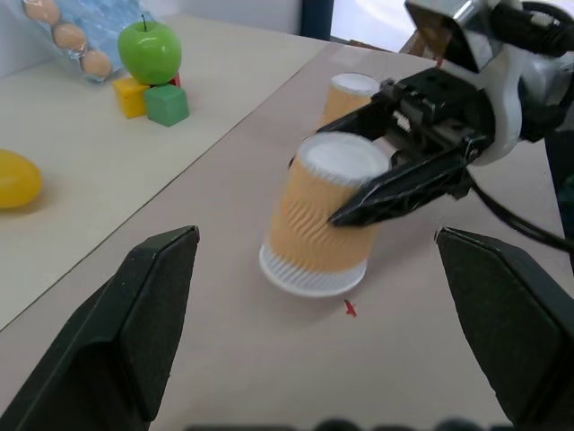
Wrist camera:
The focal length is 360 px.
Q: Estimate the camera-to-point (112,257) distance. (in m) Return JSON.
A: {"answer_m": 0.30}
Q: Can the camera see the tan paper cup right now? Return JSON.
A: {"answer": true}
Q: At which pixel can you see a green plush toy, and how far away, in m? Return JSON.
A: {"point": null, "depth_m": null}
